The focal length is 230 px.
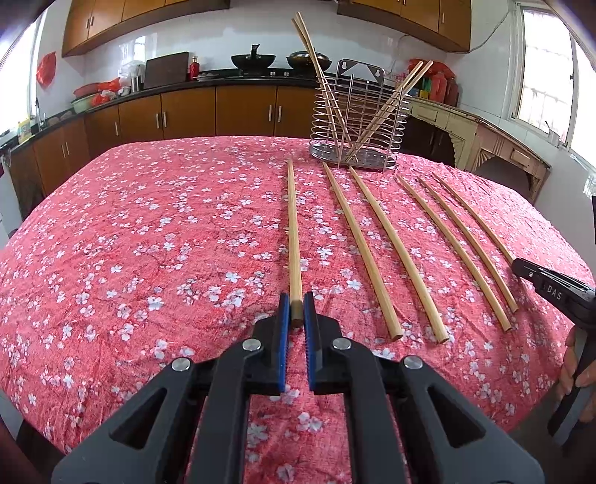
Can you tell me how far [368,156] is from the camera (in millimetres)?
325

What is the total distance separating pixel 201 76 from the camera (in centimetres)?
134.1

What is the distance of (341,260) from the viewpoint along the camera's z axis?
0.551ft

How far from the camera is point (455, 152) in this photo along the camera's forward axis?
75.3cm

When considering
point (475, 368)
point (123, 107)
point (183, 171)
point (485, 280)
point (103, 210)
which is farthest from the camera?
point (123, 107)

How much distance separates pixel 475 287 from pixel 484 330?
0.047 meters

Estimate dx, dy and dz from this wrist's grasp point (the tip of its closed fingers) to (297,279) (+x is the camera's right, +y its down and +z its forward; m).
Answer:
(0.000, -0.012, 0.012)

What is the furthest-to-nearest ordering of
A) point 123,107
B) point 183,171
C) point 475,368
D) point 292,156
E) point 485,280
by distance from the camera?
point 123,107, point 292,156, point 183,171, point 485,280, point 475,368

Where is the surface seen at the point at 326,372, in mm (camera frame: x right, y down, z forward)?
(9, 41, 63)

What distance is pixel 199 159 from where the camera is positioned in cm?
30.7

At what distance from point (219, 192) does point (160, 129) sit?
1.460 m

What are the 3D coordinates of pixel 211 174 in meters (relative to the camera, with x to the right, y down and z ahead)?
(-0.108, -0.085, 0.265)

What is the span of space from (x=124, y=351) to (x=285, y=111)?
144.9 centimetres

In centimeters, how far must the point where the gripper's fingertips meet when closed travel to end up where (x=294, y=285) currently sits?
1.2

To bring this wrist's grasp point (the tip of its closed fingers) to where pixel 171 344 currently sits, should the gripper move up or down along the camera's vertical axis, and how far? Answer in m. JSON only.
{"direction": "down", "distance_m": 0.021}

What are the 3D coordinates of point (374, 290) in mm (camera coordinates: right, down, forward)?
(52, 33, 148)

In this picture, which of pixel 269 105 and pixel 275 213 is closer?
pixel 275 213

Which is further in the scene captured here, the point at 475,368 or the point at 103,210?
the point at 103,210

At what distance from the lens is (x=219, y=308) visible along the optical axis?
0.125 m

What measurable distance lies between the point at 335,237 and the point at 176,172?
230 millimetres

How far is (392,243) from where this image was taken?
7.52 inches

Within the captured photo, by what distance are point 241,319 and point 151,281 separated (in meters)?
0.070

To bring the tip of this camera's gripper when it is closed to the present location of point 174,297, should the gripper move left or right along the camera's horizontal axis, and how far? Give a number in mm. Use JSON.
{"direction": "left", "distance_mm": 77}

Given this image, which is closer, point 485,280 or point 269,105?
point 485,280

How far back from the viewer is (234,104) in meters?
1.190

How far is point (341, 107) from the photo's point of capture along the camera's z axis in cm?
28.7

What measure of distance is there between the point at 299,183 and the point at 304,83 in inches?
49.29
